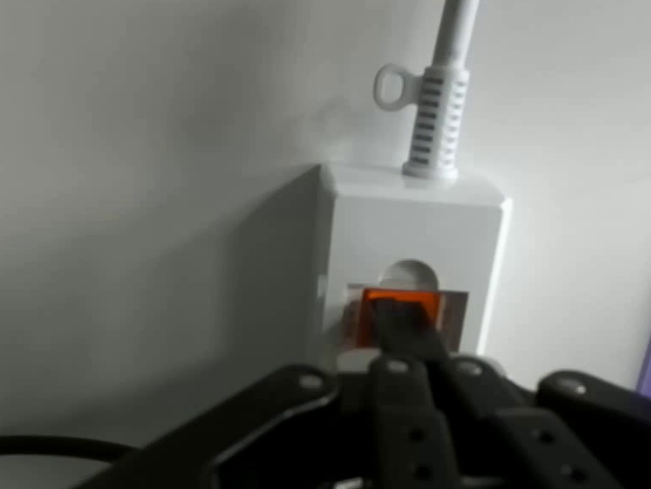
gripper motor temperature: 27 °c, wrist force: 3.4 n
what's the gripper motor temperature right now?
the gripper motor is at 27 °c.

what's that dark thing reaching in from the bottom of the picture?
a black robot gripper

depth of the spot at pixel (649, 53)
approximately 19.2 cm

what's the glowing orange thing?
a rocker switch

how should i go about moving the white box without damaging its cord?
hold it by its body and don't tug on the cord.

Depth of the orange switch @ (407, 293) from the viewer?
approximately 17.1 cm

